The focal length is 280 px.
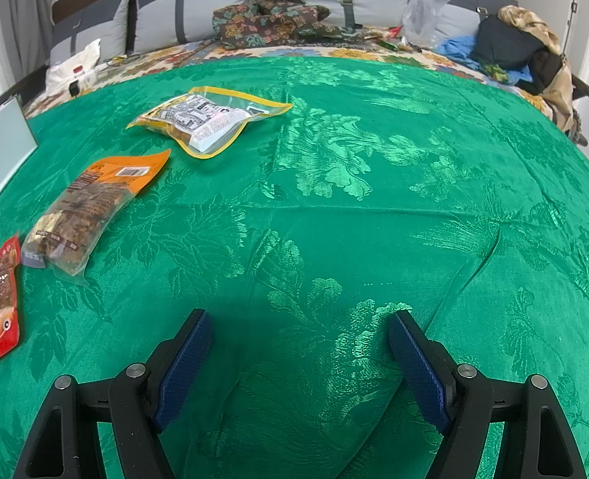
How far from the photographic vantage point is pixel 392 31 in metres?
0.73

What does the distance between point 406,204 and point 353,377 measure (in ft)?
0.35

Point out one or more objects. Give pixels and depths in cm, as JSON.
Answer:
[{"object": "green patterned cloth", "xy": [346, 213], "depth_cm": 15.7}]

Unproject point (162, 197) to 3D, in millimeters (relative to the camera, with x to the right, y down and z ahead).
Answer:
(-89, -29, 171)

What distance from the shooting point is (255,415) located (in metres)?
0.09

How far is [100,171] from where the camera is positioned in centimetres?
18.7

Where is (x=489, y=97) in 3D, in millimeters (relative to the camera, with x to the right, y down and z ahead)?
(308, -226, 314)

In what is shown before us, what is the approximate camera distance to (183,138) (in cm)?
18.6

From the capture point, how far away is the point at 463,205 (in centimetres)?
16.1

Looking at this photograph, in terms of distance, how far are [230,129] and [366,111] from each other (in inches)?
5.31

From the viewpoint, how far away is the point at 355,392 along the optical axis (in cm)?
9.7

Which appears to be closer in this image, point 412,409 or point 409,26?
point 412,409

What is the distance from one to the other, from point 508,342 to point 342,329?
0.295ft

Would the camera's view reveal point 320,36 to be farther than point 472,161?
Yes

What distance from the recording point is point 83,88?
660 mm

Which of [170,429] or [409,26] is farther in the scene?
[409,26]

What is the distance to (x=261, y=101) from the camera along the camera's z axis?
0.709ft

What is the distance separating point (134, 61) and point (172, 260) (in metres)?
1.13
